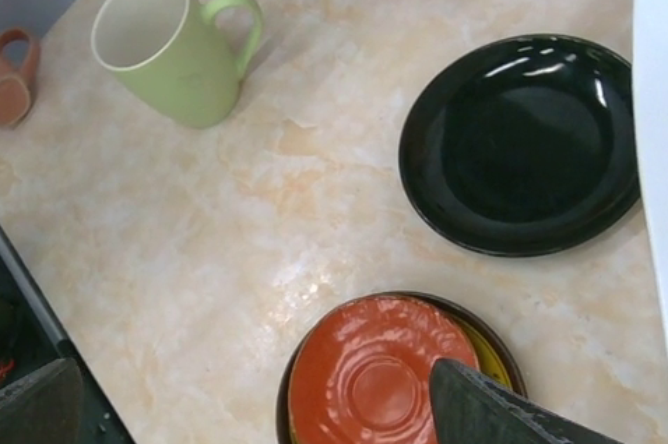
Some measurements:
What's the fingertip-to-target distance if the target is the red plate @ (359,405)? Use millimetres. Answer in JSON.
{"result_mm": 234}
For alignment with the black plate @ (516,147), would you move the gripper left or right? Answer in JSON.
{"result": "right"}
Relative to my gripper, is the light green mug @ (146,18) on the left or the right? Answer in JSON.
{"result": "left"}
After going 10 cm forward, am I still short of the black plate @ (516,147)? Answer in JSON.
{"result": true}
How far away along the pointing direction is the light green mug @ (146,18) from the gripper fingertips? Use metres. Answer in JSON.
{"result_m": 0.358}
